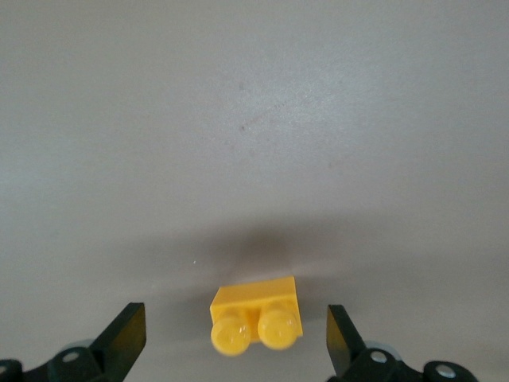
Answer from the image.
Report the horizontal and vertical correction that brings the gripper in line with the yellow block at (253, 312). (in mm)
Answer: right 8 millimeters and down 24 millimeters
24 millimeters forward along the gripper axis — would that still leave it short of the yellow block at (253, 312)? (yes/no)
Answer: yes
